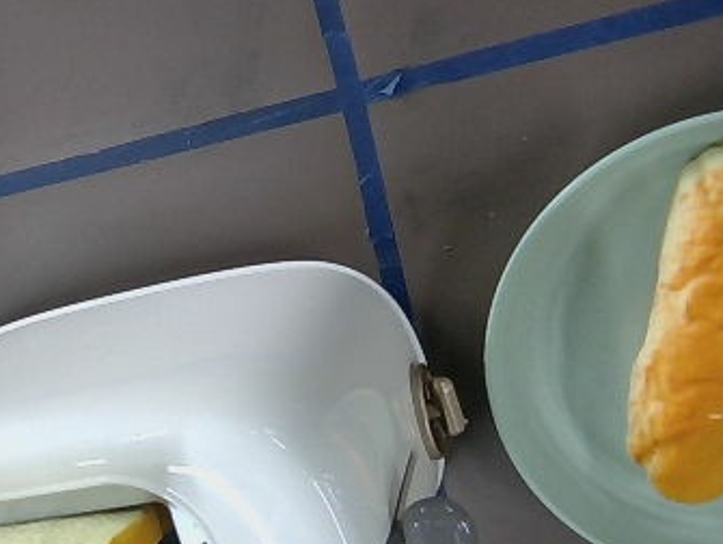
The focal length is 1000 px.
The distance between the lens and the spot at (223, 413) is 30.2 cm.
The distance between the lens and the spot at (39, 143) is 44.6 cm.
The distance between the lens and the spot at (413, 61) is 41.3 cm.
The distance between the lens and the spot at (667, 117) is 40.7 cm.
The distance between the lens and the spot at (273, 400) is 31.1 cm.
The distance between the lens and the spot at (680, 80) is 40.2 cm.
